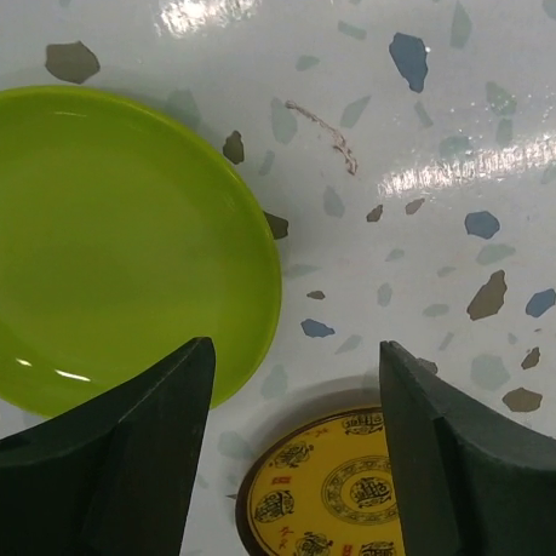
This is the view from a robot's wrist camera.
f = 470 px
Could the gripper sweep through the whole left half of the photo and hit the part of the lime-green plate seen at (84, 241)?
Answer:
Yes
In a right-to-left scan of the image, is the lime-green plate seen at (84, 241) met before or after the midpoint?
Answer:
After
